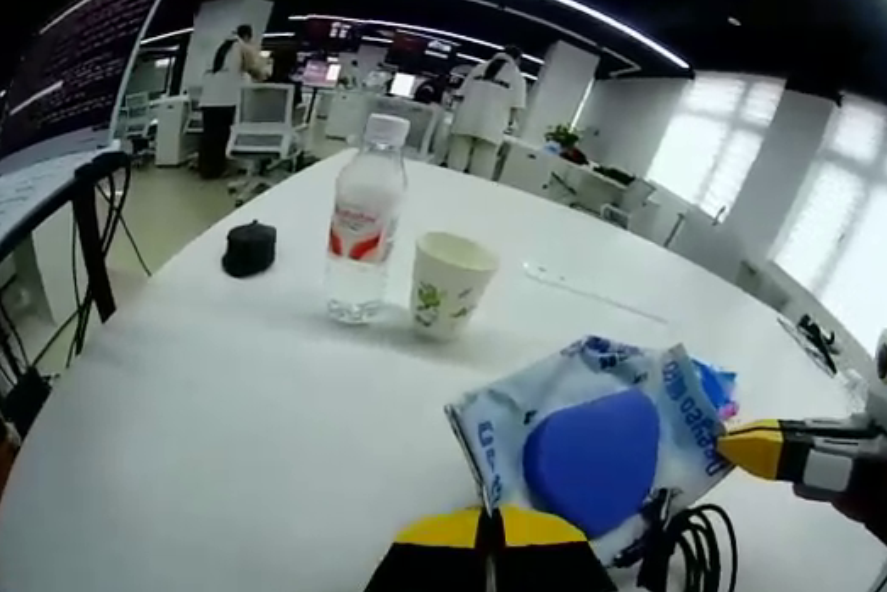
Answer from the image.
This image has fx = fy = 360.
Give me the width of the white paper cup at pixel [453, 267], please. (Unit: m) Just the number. 0.057
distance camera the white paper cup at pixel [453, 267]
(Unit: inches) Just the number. 10.8
